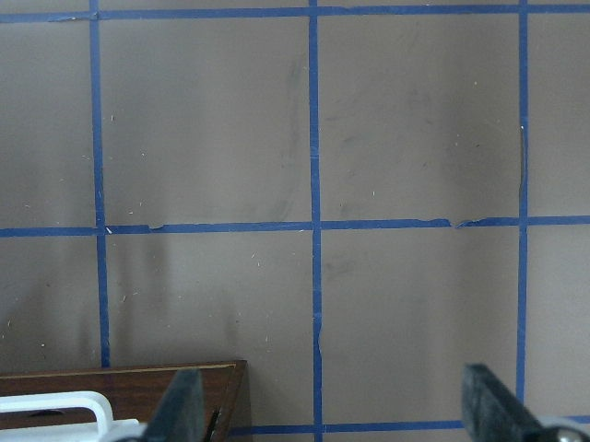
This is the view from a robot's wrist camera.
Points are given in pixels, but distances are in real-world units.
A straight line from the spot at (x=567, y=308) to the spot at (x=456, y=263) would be 14.2 cm long.
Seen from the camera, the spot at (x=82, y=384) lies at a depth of 45.6 cm.
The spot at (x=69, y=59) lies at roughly 47.3 cm from the camera.
